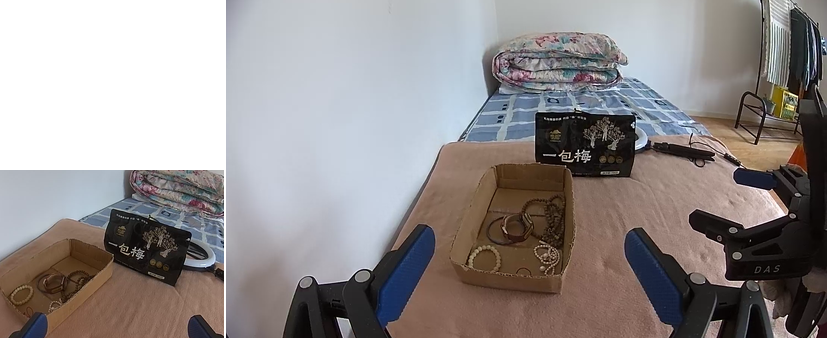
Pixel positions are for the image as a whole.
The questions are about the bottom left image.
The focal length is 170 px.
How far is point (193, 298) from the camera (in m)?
0.403
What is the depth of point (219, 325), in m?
0.330
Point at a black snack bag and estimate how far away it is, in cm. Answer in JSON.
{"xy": [146, 250], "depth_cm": 45.0}
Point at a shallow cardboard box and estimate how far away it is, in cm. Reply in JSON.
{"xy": [84, 290], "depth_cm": 34.4}
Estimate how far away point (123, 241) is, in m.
0.472
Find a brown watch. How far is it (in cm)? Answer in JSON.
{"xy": [55, 284], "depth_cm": 40.8}
